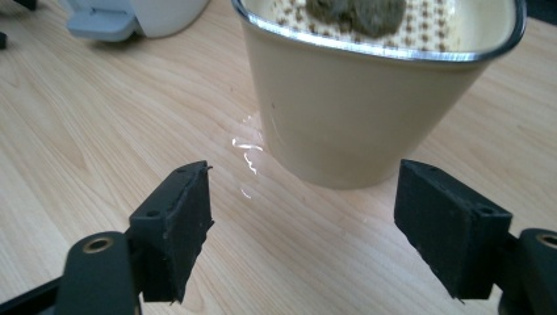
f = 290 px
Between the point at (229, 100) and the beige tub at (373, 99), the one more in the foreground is the beige tub at (373, 99).
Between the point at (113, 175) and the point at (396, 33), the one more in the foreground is the point at (396, 33).
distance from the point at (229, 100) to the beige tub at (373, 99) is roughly 17.0 centimeters
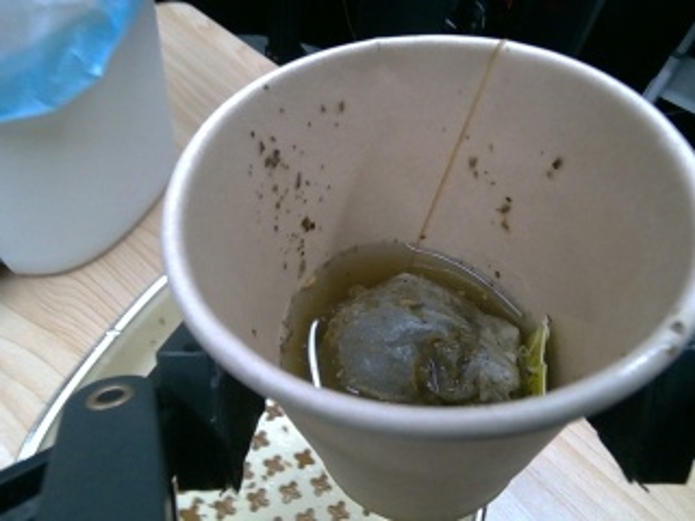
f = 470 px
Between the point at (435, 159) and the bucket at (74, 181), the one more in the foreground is the point at (435, 159).
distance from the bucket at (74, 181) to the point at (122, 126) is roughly 4.6 centimeters
